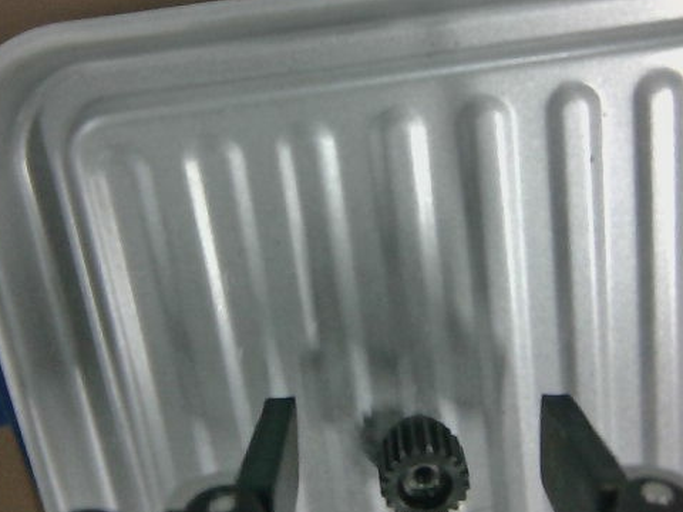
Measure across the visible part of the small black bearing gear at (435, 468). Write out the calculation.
True size: about 2.1 cm
Edges: (379, 468), (467, 468)
Apparent size = 467 - 379 = 88 px
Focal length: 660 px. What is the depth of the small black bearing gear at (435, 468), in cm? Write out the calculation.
Distance from the camera = focal length * true size / apparent size = 660 * 2.1 / 88 = 15.8 cm
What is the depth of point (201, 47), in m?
0.14
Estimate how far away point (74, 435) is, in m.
0.15
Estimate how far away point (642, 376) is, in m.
0.17
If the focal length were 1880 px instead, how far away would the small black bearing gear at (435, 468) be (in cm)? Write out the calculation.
Distance from the camera = focal length * true size / apparent size = 1880 * 2.1 / 88 = 44.9 cm
